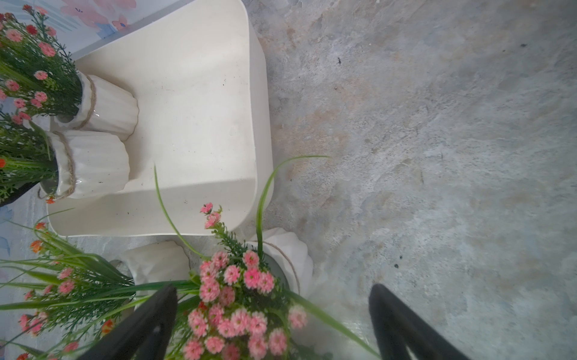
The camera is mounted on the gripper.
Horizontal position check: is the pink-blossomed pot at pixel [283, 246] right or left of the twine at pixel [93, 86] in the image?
Right.
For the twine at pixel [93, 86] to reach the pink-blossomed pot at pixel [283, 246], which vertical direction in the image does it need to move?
Down.
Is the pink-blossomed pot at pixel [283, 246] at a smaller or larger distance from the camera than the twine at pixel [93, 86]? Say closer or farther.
Closer.
